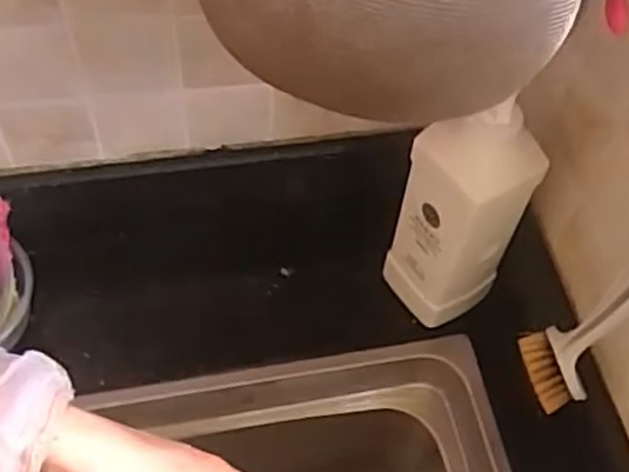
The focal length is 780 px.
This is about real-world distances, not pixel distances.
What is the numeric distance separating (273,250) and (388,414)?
19.3 cm

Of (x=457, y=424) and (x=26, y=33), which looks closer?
(x=26, y=33)

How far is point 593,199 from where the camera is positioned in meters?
0.586

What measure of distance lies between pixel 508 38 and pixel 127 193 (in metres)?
0.448

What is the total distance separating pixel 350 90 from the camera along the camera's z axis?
36.8 centimetres

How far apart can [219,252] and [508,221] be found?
287 mm

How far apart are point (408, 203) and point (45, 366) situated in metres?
0.320

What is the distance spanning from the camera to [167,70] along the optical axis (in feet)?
1.956

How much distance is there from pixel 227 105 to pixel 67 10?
0.148 meters

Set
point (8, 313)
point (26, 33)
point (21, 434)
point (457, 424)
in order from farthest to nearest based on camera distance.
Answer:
point (457, 424), point (8, 313), point (26, 33), point (21, 434)

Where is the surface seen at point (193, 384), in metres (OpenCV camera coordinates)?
(-0.107, 0.131, 0.682)

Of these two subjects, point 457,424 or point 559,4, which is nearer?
point 559,4

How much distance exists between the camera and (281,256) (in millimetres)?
759

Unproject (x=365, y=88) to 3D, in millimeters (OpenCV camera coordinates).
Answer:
(24, -68, 363)

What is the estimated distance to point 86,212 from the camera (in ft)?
2.301

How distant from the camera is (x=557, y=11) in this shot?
0.316 metres

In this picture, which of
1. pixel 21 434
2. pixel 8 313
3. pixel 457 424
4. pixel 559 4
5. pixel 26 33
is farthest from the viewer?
pixel 457 424

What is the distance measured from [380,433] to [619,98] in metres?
0.371

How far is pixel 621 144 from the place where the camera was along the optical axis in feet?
1.737

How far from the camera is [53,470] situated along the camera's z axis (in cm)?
43.1

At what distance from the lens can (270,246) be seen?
754 millimetres

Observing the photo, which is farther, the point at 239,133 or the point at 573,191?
the point at 239,133

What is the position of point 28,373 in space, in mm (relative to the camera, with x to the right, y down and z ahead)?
(-160, 77, 434)
